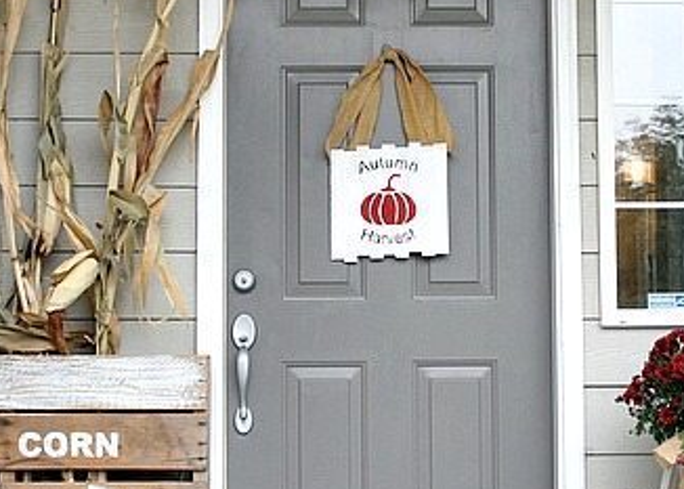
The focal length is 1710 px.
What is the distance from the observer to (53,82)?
4.34 metres

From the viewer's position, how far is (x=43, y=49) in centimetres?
434

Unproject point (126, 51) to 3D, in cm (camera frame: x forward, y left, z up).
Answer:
(444, 56, 50)

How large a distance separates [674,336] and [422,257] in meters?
0.75

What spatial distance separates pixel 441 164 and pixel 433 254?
24 cm

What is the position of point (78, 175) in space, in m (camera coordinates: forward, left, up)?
(4.39, 0.67, 0.18)

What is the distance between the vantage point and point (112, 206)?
4.24 meters

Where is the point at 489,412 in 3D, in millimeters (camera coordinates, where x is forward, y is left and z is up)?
(4474, -389, -441)

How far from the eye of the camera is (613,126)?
14.4 feet

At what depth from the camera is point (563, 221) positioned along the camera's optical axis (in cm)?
438

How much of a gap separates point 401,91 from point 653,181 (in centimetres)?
70

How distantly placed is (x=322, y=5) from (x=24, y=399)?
1.32 meters

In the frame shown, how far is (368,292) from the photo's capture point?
14.7 ft

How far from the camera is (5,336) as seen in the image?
421 cm

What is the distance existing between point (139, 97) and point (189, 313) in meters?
0.56

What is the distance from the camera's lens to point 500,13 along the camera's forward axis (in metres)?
4.56

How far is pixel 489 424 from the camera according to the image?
4469 millimetres

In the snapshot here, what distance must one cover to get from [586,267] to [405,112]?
628 mm
